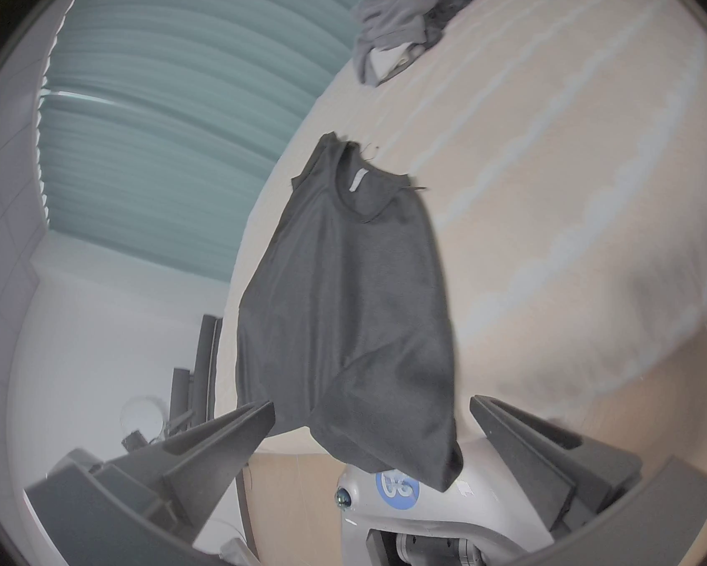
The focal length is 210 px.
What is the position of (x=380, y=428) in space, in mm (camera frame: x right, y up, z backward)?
(18, -100, -129)

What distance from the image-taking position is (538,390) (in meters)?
0.080

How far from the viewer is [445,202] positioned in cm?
15.3

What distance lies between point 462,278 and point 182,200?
225.7 cm

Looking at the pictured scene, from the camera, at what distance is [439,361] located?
0.119 m

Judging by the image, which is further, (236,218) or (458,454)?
(236,218)

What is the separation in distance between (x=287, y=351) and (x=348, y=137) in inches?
14.74

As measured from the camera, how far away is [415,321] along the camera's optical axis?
0.140 metres

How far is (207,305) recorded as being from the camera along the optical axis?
2.232 meters

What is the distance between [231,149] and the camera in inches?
53.26

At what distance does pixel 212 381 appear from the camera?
6.151 feet

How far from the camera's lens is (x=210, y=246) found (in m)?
2.034

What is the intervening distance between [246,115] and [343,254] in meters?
1.651

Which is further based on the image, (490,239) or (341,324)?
(341,324)

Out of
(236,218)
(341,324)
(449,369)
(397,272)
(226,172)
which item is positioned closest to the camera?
(449,369)

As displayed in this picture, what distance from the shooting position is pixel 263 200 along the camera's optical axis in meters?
1.076

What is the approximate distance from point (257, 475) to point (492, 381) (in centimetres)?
222.1

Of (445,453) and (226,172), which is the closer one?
(445,453)

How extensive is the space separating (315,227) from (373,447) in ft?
0.942

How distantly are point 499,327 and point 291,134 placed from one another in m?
1.759

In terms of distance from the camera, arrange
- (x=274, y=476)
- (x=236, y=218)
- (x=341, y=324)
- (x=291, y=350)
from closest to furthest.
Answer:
(x=341, y=324) → (x=291, y=350) → (x=274, y=476) → (x=236, y=218)

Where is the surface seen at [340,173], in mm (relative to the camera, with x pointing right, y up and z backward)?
(-20, 160, -299)

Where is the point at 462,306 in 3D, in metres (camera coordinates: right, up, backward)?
(0.067, -0.014, -0.122)
